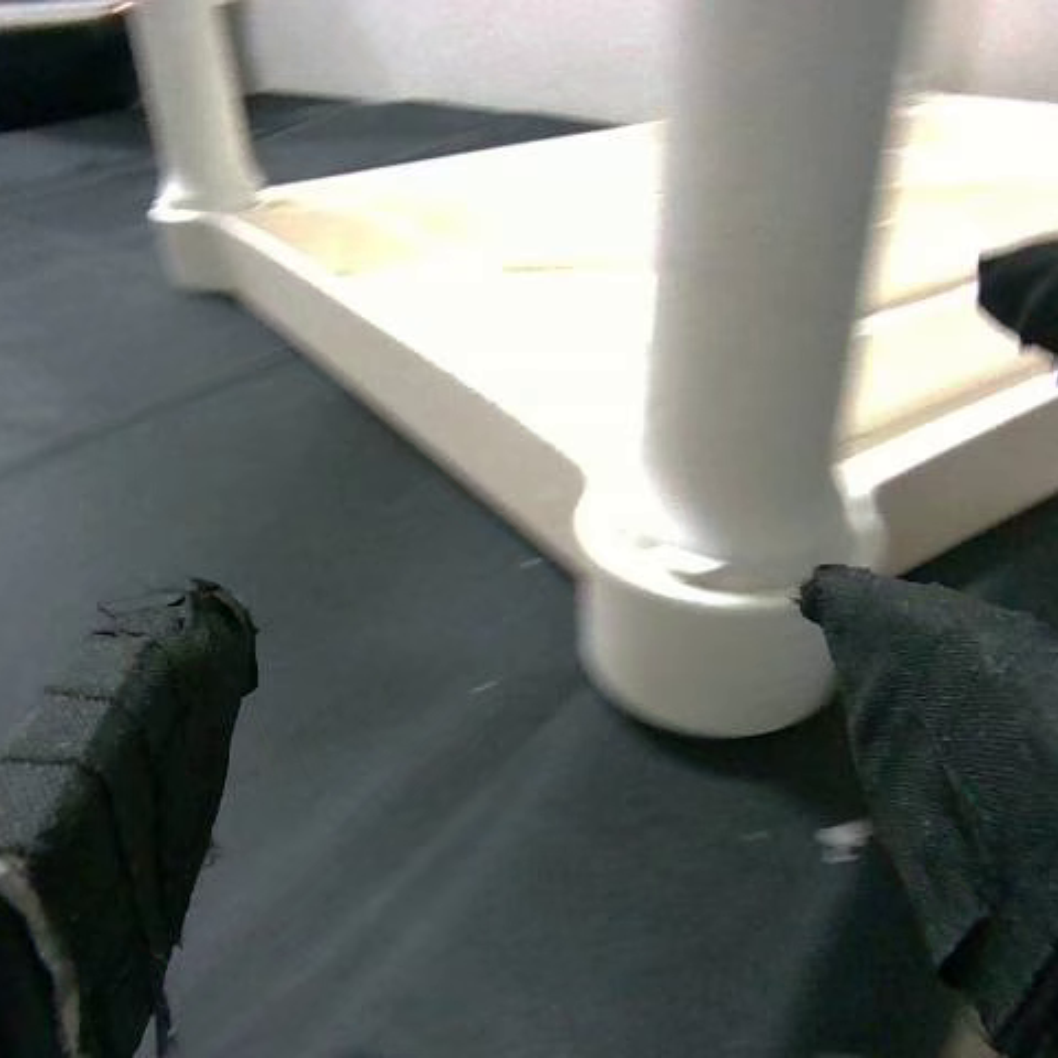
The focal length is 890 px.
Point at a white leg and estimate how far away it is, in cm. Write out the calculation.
Pixel: (210, 175)
Edges: (157, 146), (247, 137)
Apparent span = sqrt((247 - 157)^2 + (146 - 137)^2) = 90 px
True span ≈ 4.0 cm
Depth = focal length * true span / apparent span = 890 * 4.0 / 90 = 39.6 cm
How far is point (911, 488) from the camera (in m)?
0.19
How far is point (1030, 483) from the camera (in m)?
0.23
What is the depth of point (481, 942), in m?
0.15
